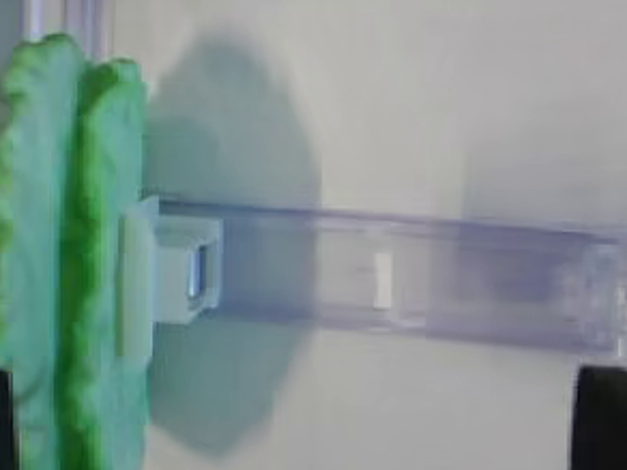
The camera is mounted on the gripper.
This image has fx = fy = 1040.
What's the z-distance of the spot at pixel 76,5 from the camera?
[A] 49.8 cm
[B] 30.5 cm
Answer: [B]
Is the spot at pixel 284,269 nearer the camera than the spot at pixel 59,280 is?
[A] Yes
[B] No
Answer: [B]
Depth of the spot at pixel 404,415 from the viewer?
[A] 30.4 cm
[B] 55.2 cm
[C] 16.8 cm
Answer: [A]
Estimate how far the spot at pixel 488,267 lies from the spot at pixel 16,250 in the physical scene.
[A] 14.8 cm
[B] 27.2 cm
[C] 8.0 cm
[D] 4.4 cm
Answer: [A]
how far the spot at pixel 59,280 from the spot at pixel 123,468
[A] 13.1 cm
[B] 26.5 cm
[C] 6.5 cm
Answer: [C]
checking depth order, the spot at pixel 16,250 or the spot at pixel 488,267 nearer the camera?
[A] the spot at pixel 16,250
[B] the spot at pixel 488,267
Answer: [A]
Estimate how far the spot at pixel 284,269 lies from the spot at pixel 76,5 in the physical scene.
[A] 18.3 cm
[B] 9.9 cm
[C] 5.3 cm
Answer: [B]
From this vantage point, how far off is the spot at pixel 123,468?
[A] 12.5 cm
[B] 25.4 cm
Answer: [B]
